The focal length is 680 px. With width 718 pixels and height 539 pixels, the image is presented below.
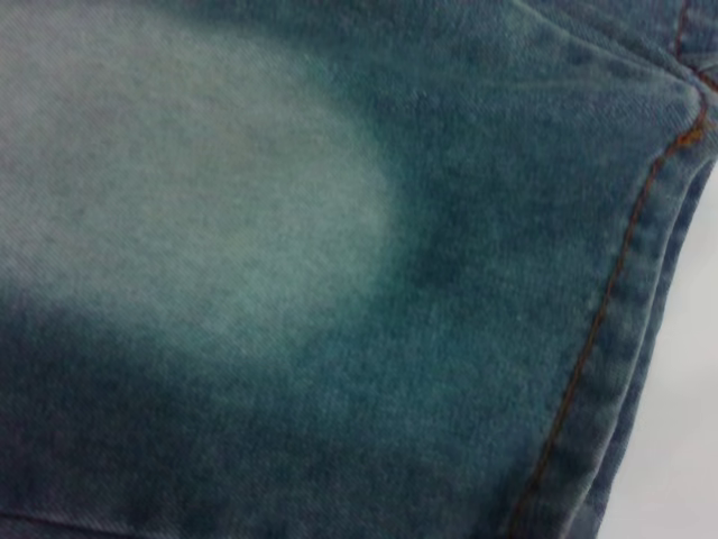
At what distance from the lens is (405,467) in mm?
180

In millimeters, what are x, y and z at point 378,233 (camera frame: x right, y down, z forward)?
(3, -11, 192)

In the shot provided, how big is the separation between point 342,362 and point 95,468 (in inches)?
2.55

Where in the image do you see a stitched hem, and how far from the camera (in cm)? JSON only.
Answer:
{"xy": [628, 336], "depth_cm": 19.9}

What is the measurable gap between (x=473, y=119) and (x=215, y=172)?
0.075 meters

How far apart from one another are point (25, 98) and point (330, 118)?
0.080 meters

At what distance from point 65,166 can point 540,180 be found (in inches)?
5.18

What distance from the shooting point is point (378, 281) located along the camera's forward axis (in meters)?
0.190

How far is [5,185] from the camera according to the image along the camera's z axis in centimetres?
17.3

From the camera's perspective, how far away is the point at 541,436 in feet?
0.620

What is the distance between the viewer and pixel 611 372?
7.73 inches

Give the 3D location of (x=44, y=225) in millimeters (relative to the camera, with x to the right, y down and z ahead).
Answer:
(-81, -12, 172)

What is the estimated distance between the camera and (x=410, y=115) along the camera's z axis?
0.643 feet

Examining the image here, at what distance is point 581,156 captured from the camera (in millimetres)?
202

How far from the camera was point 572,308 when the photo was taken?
199 mm
